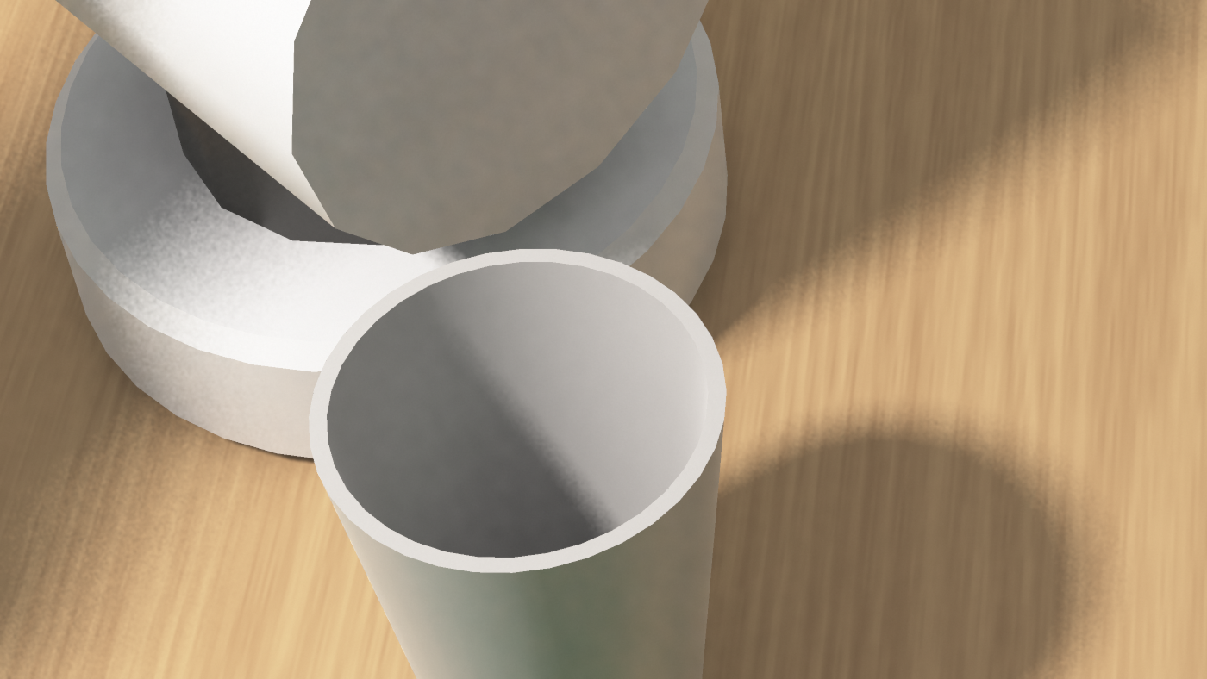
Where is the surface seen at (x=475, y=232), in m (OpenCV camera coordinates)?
(-0.024, -0.020, 0.596)

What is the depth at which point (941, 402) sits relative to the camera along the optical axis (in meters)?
0.626

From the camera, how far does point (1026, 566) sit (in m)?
0.598

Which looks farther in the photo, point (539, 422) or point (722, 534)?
point (722, 534)

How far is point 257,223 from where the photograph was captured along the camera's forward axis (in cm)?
62.6

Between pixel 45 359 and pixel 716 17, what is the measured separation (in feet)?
0.540

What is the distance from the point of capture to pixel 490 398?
56.5cm

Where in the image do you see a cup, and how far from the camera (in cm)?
(528,463), 57.7 cm

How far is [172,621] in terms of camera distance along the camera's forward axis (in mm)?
609

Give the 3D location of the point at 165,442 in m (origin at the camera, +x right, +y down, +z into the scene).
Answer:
(-0.087, 0.021, 0.638)

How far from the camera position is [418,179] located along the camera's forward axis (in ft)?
1.888

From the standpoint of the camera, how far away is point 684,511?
514mm

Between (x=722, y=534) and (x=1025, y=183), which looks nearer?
(x=722, y=534)

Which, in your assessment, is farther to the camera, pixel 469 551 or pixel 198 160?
pixel 198 160

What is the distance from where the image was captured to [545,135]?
59.4cm

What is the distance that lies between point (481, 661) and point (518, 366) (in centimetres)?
5.8

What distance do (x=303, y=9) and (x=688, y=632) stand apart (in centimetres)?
12.4

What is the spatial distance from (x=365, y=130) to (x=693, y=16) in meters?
0.079
